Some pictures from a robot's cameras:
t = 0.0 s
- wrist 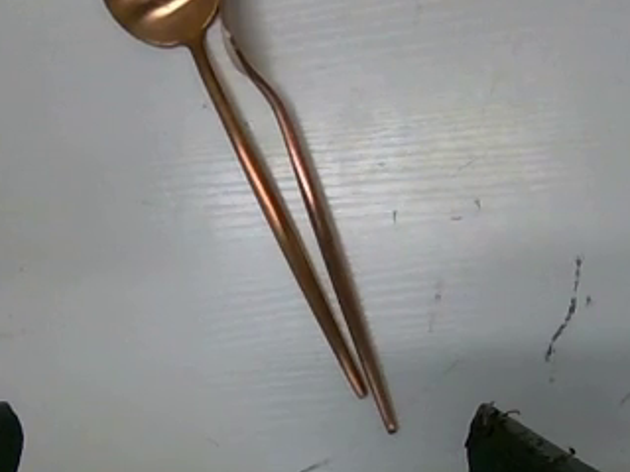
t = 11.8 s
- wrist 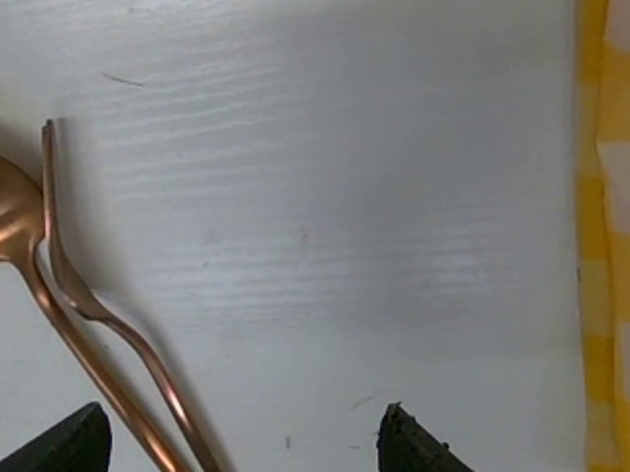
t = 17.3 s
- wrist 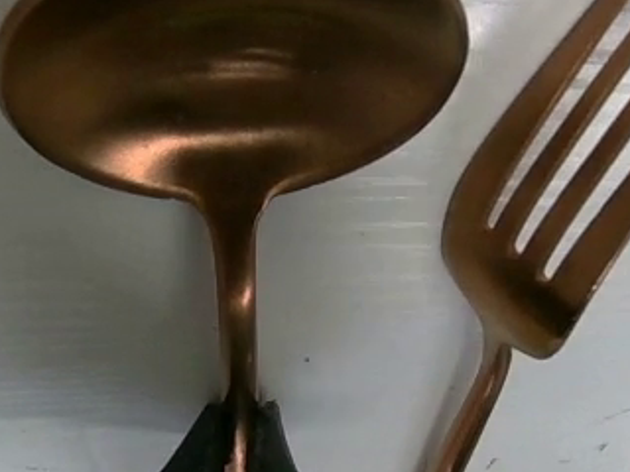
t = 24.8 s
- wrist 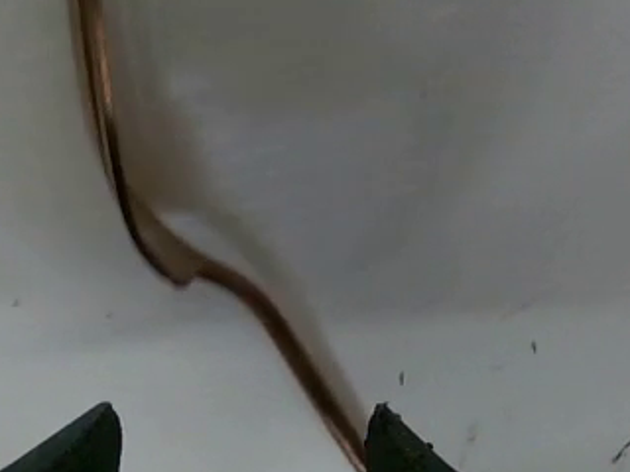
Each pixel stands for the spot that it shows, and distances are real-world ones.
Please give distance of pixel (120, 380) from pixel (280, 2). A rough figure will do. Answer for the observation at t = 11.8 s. 14 cm
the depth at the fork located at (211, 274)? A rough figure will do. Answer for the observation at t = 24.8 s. 16 cm
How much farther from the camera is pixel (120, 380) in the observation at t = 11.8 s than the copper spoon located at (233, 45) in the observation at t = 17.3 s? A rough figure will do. 18 cm
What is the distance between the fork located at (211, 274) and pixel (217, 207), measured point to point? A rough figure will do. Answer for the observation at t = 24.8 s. 2 cm
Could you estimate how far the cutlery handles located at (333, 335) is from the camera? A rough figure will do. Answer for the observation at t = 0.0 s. 32 cm
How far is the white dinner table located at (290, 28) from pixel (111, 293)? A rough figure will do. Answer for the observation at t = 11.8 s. 10 cm
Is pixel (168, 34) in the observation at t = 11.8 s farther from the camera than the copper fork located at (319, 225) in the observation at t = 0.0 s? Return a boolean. false
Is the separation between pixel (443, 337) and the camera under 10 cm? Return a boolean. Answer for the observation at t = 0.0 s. false
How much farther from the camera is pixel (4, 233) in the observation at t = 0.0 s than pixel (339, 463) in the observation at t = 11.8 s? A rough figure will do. 8 cm
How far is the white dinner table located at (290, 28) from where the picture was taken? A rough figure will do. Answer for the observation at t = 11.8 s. 22 cm
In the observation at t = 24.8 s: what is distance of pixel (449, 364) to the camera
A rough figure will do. 19 cm
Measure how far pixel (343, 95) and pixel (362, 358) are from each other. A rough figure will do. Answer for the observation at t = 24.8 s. 7 cm
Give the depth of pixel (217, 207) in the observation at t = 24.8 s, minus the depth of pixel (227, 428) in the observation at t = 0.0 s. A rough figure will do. -18 cm
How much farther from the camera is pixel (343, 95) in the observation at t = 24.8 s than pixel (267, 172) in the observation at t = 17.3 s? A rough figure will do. 3 cm
